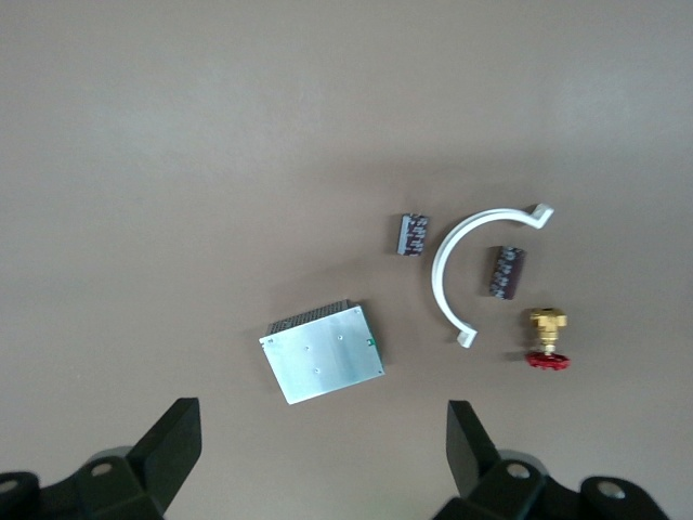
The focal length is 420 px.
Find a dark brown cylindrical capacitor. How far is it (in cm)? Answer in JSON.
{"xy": [511, 257], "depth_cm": 50.2}
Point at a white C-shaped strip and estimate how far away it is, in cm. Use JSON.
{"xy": [535, 219], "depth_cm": 49.3}
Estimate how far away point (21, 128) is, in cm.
47.0
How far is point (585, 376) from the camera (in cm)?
57.8
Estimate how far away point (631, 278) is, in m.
0.542
